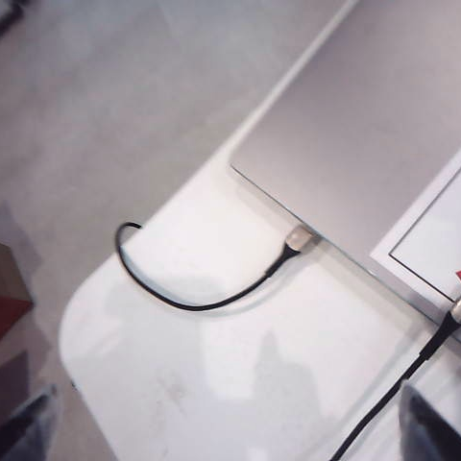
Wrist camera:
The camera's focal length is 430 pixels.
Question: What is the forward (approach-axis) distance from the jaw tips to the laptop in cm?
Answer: 19.2

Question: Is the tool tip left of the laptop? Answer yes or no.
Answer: Yes

